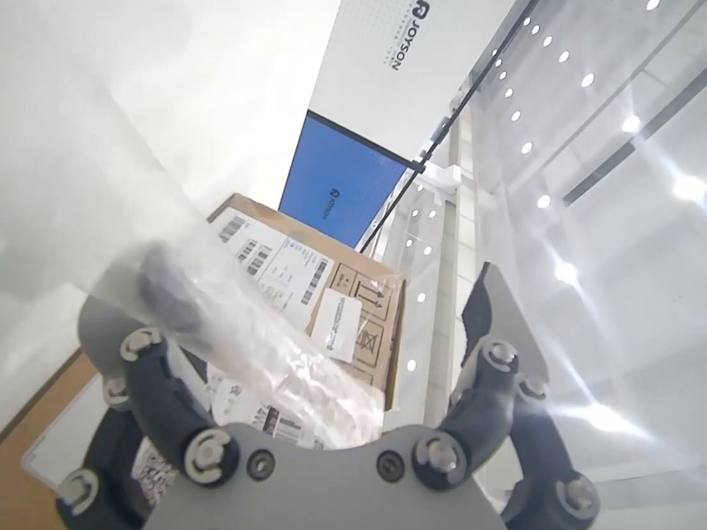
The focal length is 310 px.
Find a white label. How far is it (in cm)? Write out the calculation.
Pixel: (333, 334)
Opposite edges: (316, 319), (357, 330)
Apparent span = sqrt((357 - 316)**2 + (330 - 319)**2) = 42 px
Actual span ~ 3.0 cm
Depth = focal length * actual span / apparent span = 310 * 3.0 / 42 = 22.1 cm
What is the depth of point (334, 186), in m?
2.723
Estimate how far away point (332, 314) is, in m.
0.215
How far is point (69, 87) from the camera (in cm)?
8.7
